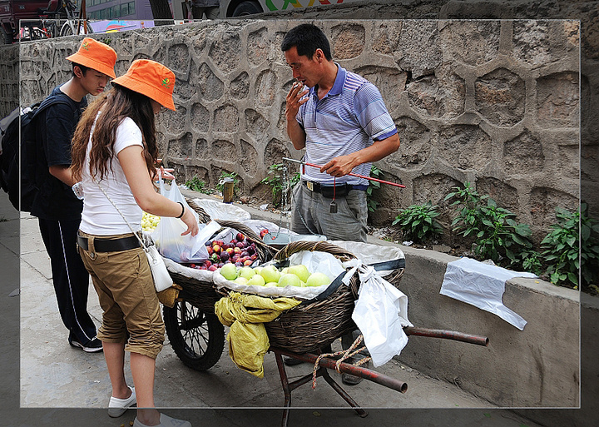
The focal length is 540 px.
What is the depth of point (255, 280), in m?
2.516
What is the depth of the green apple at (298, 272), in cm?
259.8
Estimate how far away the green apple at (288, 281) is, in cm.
247.7
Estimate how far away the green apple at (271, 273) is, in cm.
259.0
